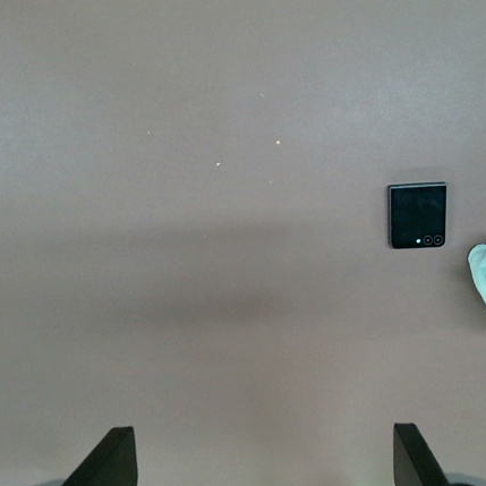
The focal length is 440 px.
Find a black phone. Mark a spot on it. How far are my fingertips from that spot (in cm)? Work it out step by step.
Where the fingertips would meet: at (265, 433), depth ≈ 16.4 cm
Black phone: at (418, 204), depth ≈ 56.0 cm
Ahead = object depth - fingertip depth = 56.0 - 16.4 = 39.6 cm
Right of the fingertips ≈ 17.0 cm
Down from the fingertips ≈ -14.8 cm
Total distance = √(ahead² + right² + down²) = √(39.6² + 17.0² + (-14.8)²) = 45.6 cm
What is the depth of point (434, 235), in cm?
57.0
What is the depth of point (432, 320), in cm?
61.1
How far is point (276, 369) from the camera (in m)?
0.64
